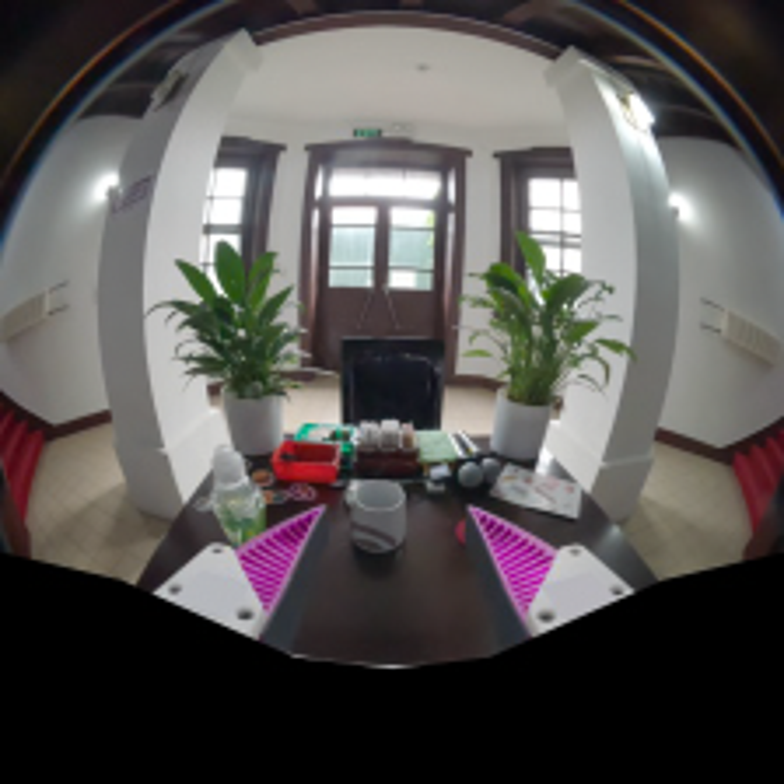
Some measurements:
The white cup appears at a camera distance of 44 centimetres.
The dark tabletop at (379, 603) appears at a camera distance of 35 centimetres.
Between the white cup at (376, 519) and the dark tabletop, the distance is 13 centimetres.
The width of the white cup is 8 centimetres.
